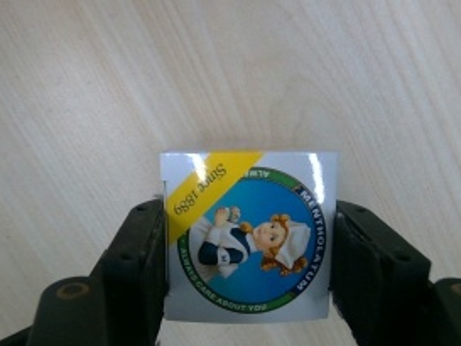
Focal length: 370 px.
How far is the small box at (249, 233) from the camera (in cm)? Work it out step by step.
Real size ≈ 4.6 cm
Edge pixels: (249, 151), (249, 321)
Size in pixels = 321 - 151 = 170 px
Depth = focal length * real size / size in pixels = 370 * 4.6 / 170 = 10.0 cm
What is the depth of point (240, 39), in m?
0.162
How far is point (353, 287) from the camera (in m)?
0.084
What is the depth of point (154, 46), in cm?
16.2
